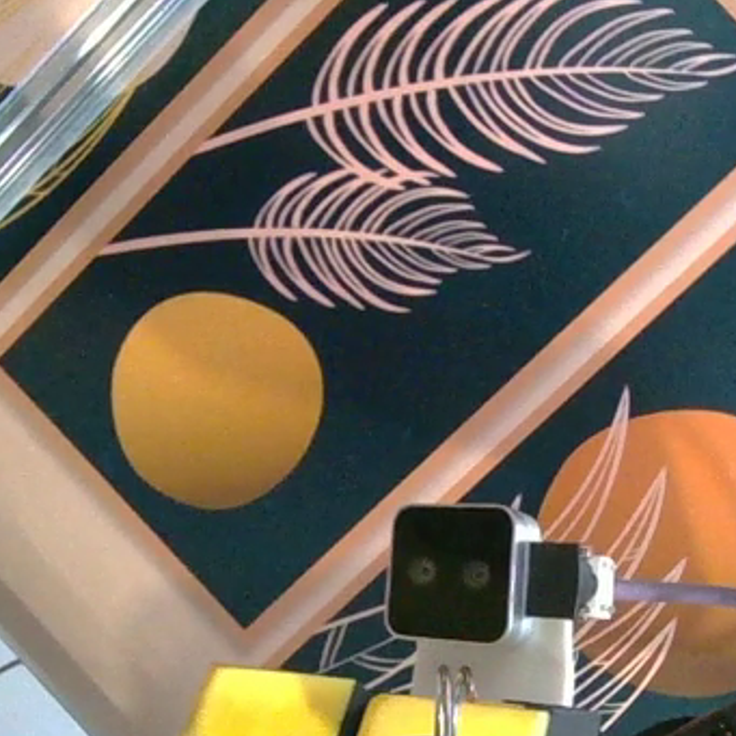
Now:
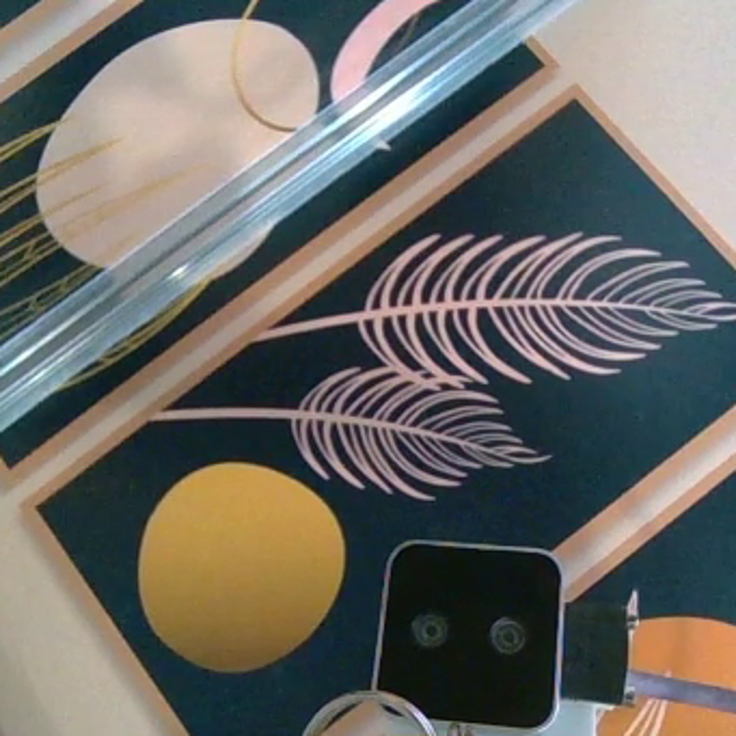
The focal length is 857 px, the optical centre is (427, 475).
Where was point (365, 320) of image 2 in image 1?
[314, 116]
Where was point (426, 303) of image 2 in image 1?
[379, 89]
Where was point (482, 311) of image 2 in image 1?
[442, 93]
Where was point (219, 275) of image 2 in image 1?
[144, 79]
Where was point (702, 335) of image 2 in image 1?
[691, 96]
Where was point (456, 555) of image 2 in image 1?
moved
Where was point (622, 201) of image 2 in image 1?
out of view
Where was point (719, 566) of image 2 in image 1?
[714, 354]
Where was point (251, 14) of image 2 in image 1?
out of view
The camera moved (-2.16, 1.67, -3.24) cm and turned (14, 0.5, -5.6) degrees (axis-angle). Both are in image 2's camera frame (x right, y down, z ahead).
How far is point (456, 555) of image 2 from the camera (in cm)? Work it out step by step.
Same point in image 1: it moved, so can't triangulate
Depth by eye ≈ 20.7 cm
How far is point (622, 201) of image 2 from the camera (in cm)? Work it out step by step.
Same point in image 1: out of view, so can't triangulate
Depth by eye ≈ 75.6 cm
